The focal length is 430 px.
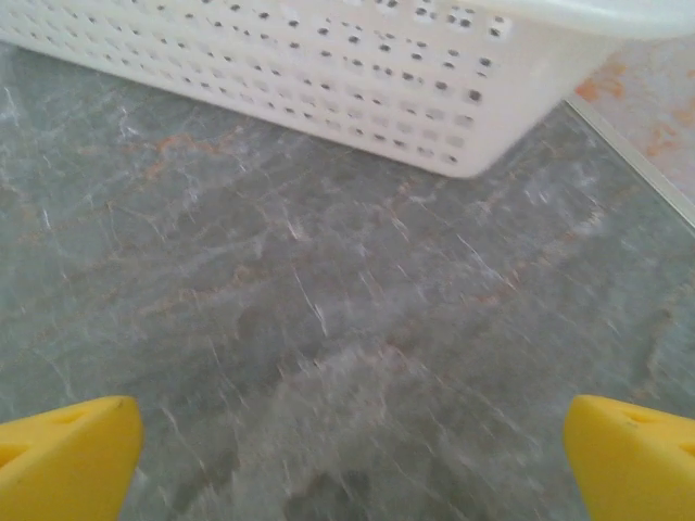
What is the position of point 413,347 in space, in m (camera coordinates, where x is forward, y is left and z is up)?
(0.161, -0.023, -0.034)

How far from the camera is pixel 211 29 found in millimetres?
166

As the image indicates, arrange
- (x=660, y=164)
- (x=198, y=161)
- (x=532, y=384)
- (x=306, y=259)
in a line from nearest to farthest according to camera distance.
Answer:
(x=532, y=384) → (x=306, y=259) → (x=198, y=161) → (x=660, y=164)

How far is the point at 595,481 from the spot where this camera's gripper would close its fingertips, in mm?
50

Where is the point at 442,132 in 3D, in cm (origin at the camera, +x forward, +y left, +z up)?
(16.9, -3.6, 4.9)

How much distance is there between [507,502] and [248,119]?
0.199 meters

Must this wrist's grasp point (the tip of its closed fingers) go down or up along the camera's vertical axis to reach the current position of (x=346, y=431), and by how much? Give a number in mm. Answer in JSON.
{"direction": "down", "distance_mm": 24}

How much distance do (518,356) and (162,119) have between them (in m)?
0.199

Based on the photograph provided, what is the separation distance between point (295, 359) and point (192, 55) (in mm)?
139

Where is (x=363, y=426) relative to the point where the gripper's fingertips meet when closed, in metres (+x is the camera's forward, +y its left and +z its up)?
(0.052, -0.004, -0.023)

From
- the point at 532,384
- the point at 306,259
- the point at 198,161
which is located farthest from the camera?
the point at 198,161

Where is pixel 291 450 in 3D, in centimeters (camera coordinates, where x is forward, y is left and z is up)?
(14.1, 2.0, -6.5)

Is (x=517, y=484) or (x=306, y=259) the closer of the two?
(x=517, y=484)

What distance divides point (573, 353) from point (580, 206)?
75 mm

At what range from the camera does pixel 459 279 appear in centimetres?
17.7

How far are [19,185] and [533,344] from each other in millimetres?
231

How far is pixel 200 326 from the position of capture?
0.526ft

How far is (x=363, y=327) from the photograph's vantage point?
0.537 ft

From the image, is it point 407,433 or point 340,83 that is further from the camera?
point 340,83

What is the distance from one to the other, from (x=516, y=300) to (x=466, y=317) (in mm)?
23

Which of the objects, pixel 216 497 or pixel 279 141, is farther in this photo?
pixel 279 141

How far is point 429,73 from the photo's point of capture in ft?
0.479

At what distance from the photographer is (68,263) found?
17.0 centimetres

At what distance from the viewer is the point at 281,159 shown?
0.204 metres

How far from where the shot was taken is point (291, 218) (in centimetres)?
18.7

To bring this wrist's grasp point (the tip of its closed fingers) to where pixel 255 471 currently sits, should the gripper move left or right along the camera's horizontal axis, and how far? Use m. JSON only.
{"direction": "left", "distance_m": 0.032}

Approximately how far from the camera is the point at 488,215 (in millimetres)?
195
